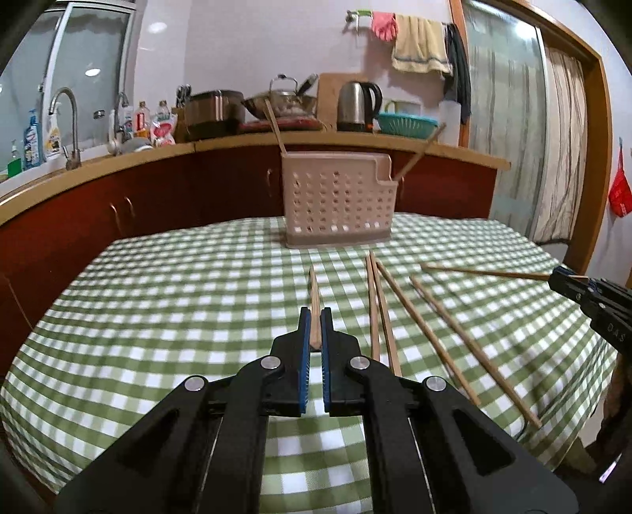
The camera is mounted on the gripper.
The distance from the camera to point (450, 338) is 210 millimeters.
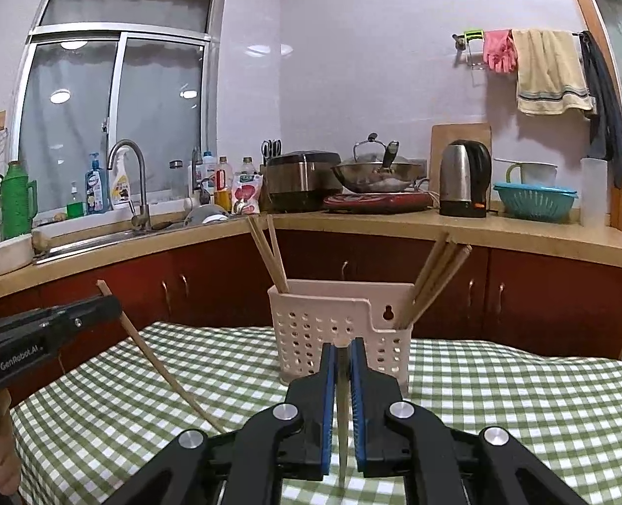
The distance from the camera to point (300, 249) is 986 millimeters.
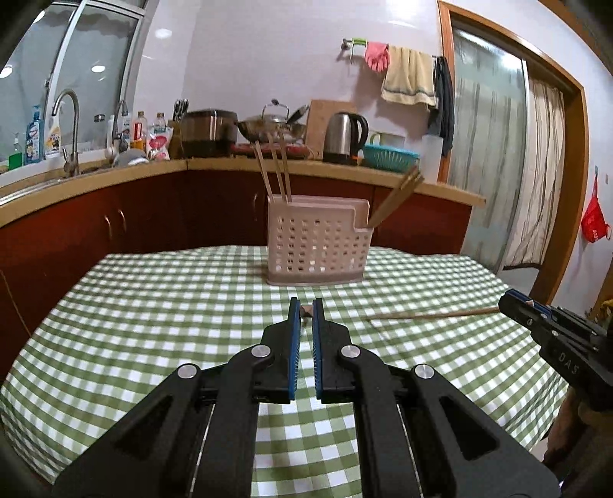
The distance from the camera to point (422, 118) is 1052 millimeters.
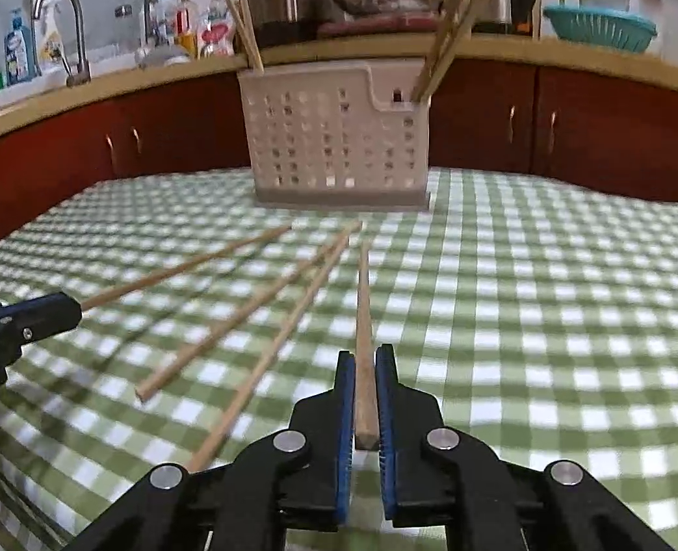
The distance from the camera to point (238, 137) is 990 millimeters.
